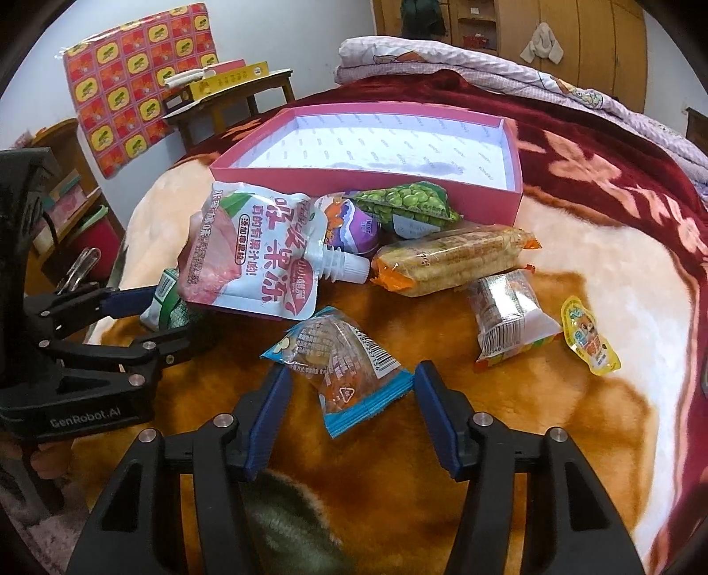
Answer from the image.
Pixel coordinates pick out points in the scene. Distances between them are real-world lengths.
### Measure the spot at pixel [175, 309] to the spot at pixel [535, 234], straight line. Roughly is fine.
approx. 0.24 metres

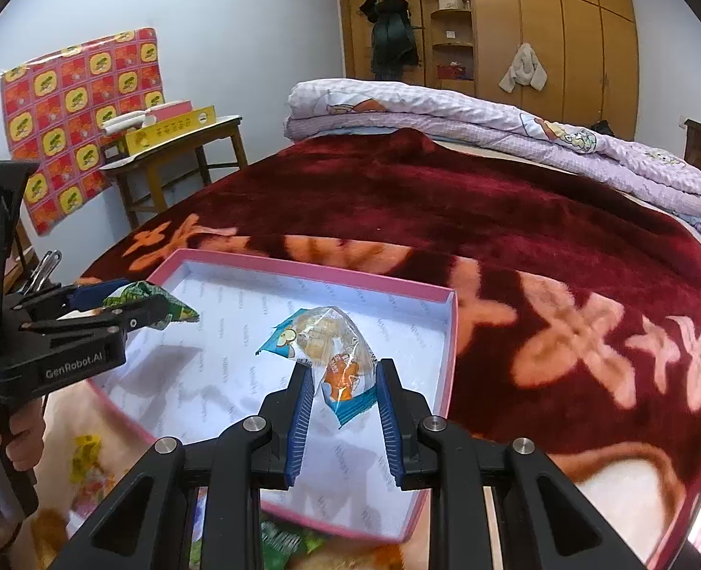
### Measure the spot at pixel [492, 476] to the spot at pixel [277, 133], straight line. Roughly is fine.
approx. 2.47 metres

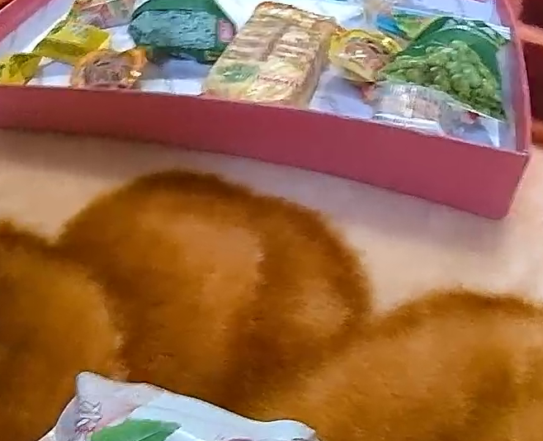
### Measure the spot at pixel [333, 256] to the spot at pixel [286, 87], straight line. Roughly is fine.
approx. 0.07 metres

